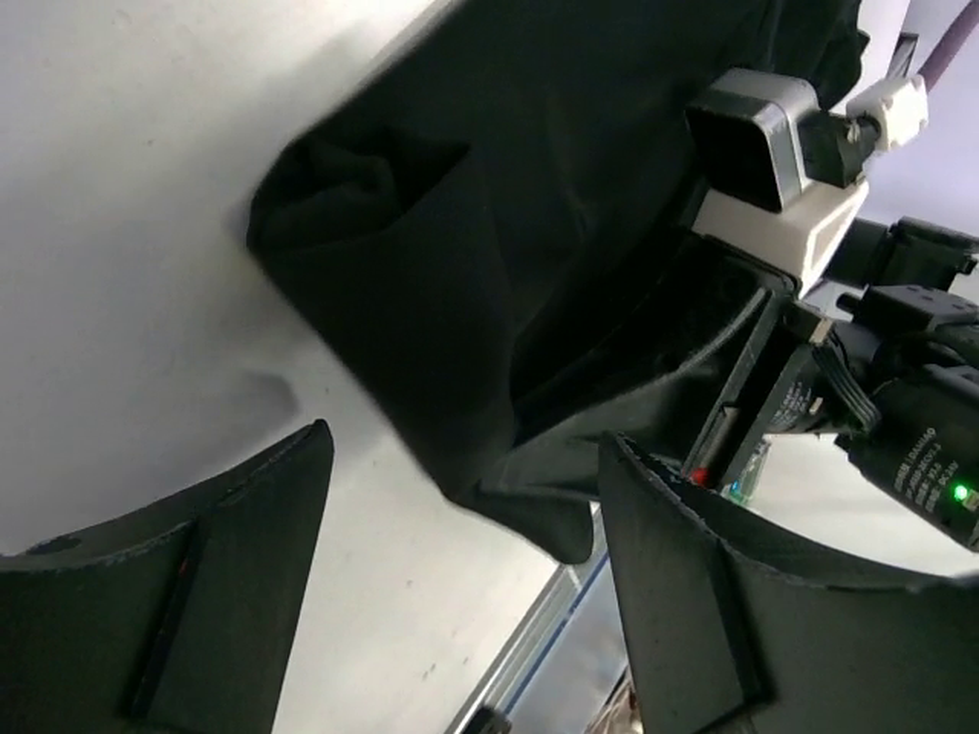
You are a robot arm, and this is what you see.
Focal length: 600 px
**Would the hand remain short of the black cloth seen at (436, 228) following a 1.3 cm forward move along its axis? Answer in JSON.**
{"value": true}

